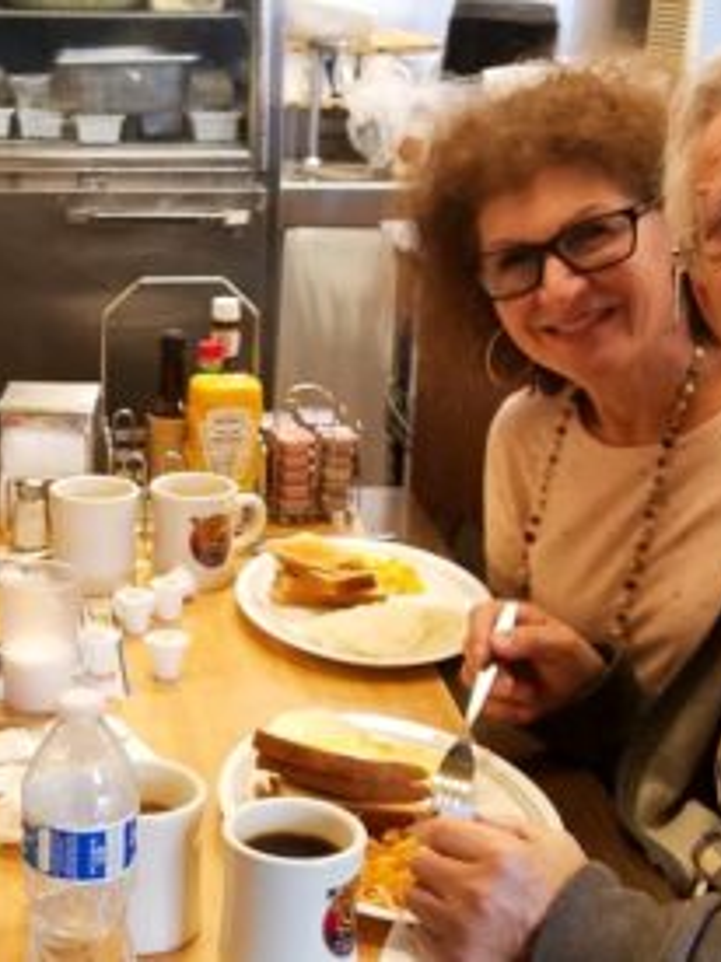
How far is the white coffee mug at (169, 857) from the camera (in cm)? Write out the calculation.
Edge pixels: (171, 760), (165, 954)
True size ≈ 12.5 cm
Size in the image = √((171 − 165)² + (954 − 760)²) = 194 px
Focal length ≈ 1480 px
Depth = focal length × true size ÷ size in the image = 1480 × 12.5 ÷ 194 = 95.4 cm
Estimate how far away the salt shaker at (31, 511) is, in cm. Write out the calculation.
Edge pixels: (29, 477), (27, 553)
True size ≈ 8.7 cm
Size in the image = √((29 − 27)² + (553 − 477)²) = 76 px
Depth = focal length × true size ÷ size in the image = 1480 × 8.7 ÷ 76 = 169.4 cm
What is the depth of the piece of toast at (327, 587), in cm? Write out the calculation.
Edge pixels: (272, 590), (380, 591)
True size ≈ 11.4 cm
Size in the image = √((380 − 272)² + (591 − 590)²) = 108 px
Depth = focal length × true size ÷ size in the image = 1480 × 11.4 ÷ 108 = 156.2 cm
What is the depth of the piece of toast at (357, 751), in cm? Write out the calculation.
Edge pixels: (254, 733), (431, 783)
True size ≈ 13.8 cm
Size in the image = √((431 − 254)² + (783 − 733)²) = 184 px
Depth = focal length × true size ÷ size in the image = 1480 × 13.8 ÷ 184 = 111.0 cm
